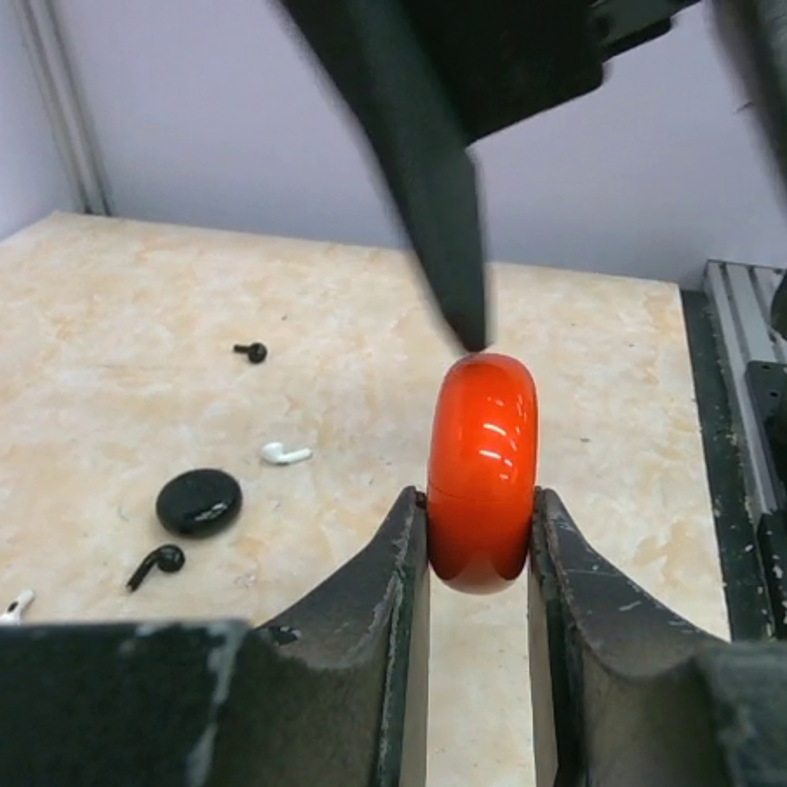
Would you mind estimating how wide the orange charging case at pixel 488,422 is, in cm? That'd be about 2.0 centimeters.
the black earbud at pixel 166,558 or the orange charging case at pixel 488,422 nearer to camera The orange charging case is nearer.
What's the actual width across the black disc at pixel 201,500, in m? 0.048 meters wide.
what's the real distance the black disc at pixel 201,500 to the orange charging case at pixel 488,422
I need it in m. Roughly 0.323 meters.
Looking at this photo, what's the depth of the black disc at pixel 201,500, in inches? Close to 15.7 inches.
